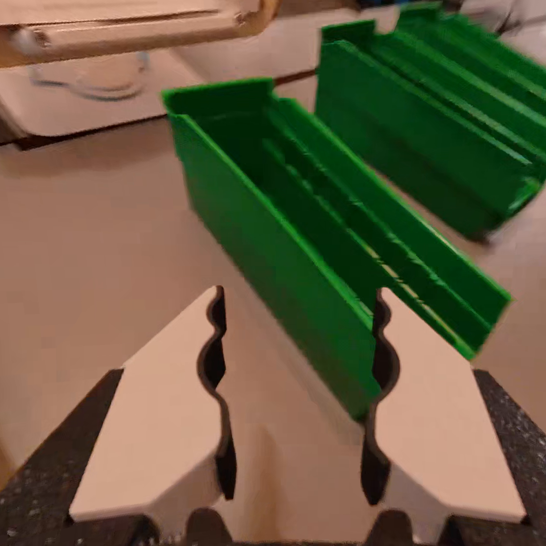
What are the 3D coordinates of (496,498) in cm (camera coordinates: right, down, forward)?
(4.0, 4.0, 5.5)

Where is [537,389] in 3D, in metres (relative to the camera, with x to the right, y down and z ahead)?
(0.237, 0.105, 0.288)

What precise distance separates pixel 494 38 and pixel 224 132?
0.439 m

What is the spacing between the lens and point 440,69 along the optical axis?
0.447m

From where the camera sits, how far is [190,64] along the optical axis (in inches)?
22.46

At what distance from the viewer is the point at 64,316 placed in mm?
285

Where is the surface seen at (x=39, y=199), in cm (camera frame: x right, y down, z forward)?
(-20.9, -6.0, 36.1)

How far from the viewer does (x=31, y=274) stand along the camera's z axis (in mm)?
306

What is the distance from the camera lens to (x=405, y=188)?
1.465ft

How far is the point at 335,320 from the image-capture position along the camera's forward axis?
0.707ft

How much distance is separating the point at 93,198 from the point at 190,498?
0.361m

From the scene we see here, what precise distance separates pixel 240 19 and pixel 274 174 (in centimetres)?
17.2

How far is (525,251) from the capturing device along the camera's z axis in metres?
0.411

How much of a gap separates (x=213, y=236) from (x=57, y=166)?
173 mm

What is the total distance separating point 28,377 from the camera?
250 millimetres

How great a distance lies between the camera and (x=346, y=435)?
9.62 inches
